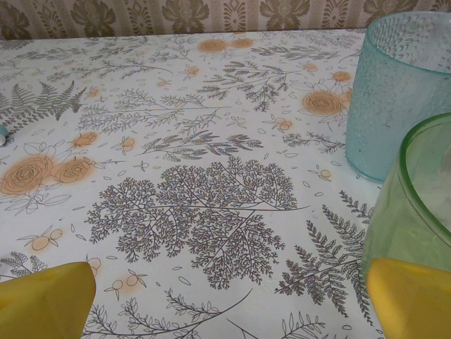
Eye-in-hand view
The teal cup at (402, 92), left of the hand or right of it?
I'm going with right.

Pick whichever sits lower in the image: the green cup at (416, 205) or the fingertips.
The fingertips are lower in the image.

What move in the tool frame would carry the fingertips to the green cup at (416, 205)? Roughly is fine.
Move the gripper 6 cm right, 2 cm up and 1 cm forward.

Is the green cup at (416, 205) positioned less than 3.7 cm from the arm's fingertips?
no

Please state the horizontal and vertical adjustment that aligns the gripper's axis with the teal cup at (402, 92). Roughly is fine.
The in-plane displacement from the gripper axis to the teal cup at (402, 92) amounts to 10 cm right and 5 cm up.

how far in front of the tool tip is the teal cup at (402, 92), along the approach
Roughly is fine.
Approx. 8 cm.

